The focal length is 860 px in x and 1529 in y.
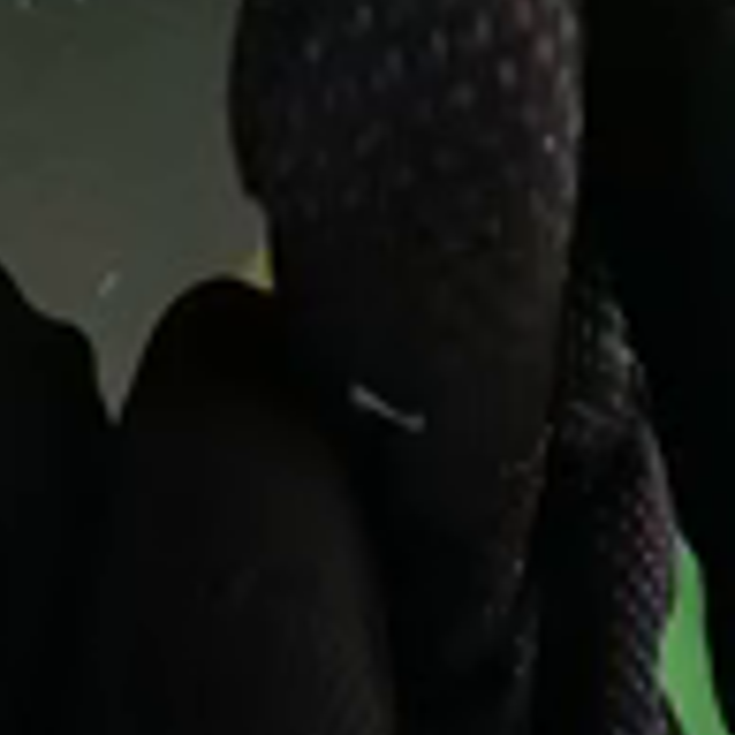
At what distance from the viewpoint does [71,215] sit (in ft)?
0.587

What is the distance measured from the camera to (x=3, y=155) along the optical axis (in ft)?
0.465

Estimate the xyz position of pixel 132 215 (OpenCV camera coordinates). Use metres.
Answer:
(-0.058, -0.021, 0.207)

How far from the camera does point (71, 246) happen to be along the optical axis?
18.8cm

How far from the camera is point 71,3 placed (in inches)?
5.25

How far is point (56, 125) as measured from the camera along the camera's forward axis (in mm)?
152

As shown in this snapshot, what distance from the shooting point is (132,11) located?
5.97 inches

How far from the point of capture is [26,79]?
135 millimetres

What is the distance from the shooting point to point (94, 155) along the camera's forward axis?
17.1cm

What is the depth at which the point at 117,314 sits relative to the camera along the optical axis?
0.239 m
